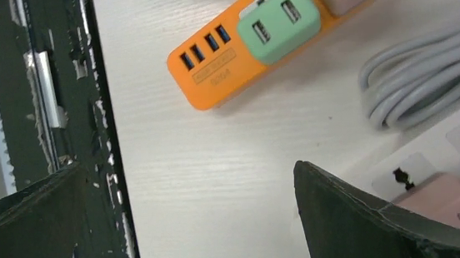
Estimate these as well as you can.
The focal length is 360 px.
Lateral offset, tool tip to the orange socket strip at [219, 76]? 20 millimeters to the right
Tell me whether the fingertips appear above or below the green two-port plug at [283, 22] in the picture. below
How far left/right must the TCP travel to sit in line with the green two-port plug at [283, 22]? 49 millimeters to the right
